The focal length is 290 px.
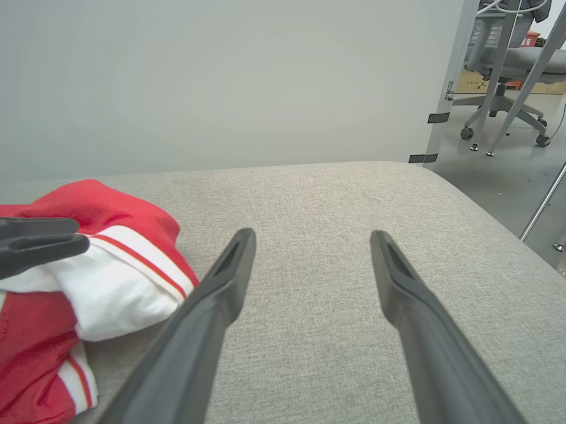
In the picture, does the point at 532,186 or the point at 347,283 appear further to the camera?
the point at 532,186

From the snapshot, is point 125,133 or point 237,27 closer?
point 237,27

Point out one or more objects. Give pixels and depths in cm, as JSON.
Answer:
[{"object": "office chair", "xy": [515, 65], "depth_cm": 129.3}]

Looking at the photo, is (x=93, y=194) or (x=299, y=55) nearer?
(x=93, y=194)

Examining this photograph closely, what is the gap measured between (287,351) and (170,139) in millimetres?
544

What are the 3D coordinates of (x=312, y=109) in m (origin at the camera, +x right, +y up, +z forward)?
(0.062, 0.210, 0.590)

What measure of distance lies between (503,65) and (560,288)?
1.58 m

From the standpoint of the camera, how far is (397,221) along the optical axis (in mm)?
321

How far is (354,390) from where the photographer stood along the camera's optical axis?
17.5 cm

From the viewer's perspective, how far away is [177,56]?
53.0cm

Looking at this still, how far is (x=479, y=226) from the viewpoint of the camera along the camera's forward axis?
31.7 cm

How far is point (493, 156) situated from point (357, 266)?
167.7 centimetres

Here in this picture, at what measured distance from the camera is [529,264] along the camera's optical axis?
0.859 ft

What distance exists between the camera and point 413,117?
1.973ft

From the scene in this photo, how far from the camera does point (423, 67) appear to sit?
54.3 cm

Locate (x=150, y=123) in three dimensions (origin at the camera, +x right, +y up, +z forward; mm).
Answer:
(-267, 178, 596)

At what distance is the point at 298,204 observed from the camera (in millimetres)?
348

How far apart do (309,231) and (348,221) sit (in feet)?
0.16
